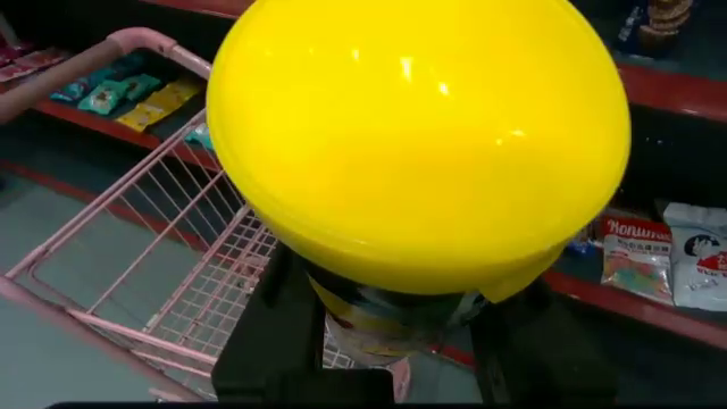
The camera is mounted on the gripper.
What's the camera's distance to the point at x=663, y=225?
755 millimetres

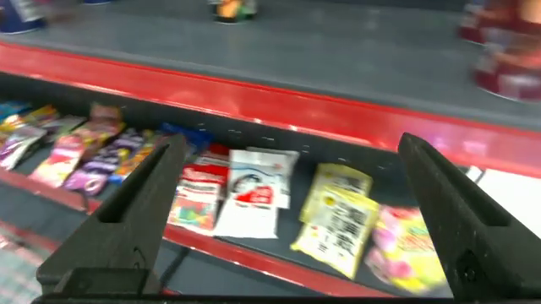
What's the camera's distance to the point at x=206, y=123?
809 millimetres

